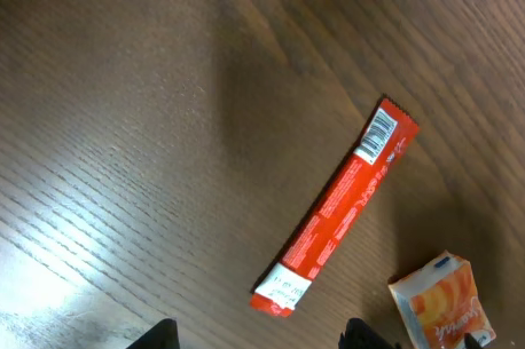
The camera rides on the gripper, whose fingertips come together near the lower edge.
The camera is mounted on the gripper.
| sideways alignment to the white barcode label near (383, 125) | right 80 mm |
| the white barcode label near (383, 125) vertical displacement from end effector boresight, wrist camera | up 16 mm |
